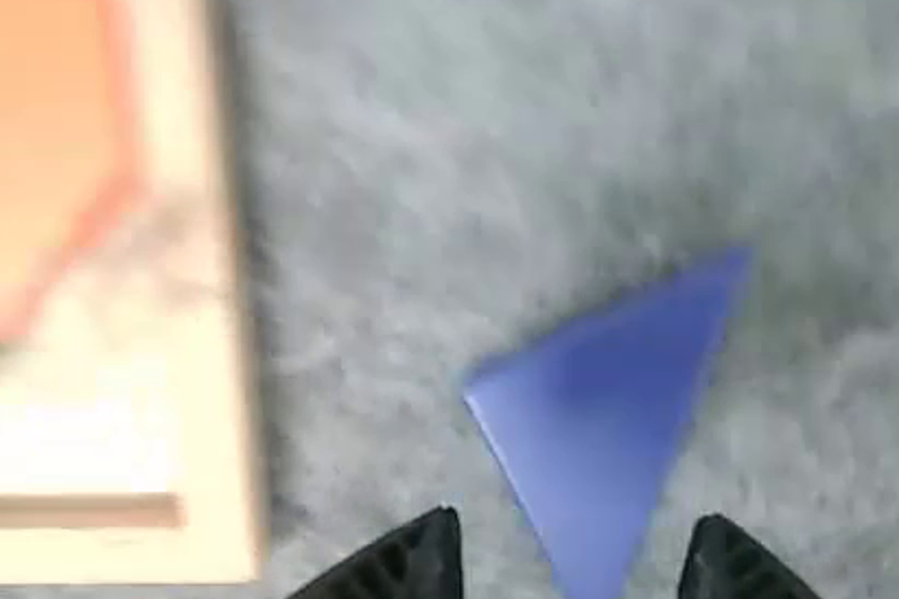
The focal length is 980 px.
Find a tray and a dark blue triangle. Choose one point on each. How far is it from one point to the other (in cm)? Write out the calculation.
Tray: pixel (219, 298), depth ≈ 14.5 cm
Dark blue triangle: pixel (604, 409), depth ≈ 15.3 cm
Gap in the image plane ≈ 5.9 cm
Depth gap = 15.3 - 14.5 = 0.8 cm
Total distance = √(gap in the image plane² + depth gap²) = √(5.9² + 0.8²) = 6.0 cm
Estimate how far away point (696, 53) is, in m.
0.14
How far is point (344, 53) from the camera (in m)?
0.14
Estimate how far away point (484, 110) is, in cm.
14.5
